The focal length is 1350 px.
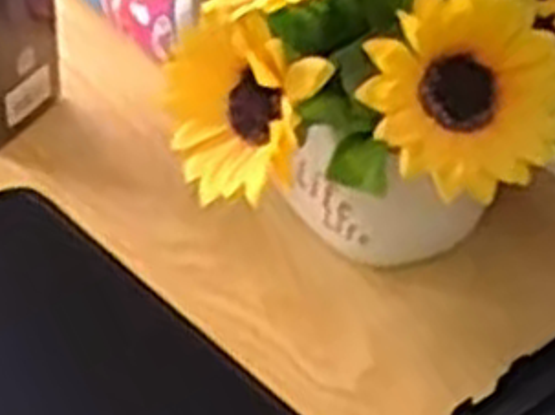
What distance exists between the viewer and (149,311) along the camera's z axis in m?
0.676

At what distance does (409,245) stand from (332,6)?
0.125m

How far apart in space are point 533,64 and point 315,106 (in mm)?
102

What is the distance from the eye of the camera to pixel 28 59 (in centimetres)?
73.6

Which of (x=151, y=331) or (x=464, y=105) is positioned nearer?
(x=464, y=105)

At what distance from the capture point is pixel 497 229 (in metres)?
0.694

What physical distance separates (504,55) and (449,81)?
0.027 m

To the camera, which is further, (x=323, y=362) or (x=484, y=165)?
(x=323, y=362)

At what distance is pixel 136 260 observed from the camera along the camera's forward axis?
0.684 metres

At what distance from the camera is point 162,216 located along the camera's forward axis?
71.3 cm

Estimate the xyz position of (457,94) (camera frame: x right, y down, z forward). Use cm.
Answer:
(8.0, -5.1, 60.1)

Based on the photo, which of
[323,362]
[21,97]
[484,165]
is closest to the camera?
[484,165]

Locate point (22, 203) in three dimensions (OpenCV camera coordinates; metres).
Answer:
(-0.129, -0.002, 0.704)

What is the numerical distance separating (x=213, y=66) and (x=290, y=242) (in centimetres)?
12.9

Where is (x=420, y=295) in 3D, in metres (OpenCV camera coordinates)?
(0.073, 0.045, 0.689)

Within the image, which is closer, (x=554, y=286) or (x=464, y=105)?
(x=464, y=105)

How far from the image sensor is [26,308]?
0.658 meters

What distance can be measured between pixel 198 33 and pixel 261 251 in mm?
133

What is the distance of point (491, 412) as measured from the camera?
1.961 ft

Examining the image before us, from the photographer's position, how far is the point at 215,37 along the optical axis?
0.616 m

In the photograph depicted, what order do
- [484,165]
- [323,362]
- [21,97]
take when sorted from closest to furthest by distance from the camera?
[484,165] → [323,362] → [21,97]

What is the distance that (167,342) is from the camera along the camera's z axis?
26.97 inches

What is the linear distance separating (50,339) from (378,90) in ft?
0.685
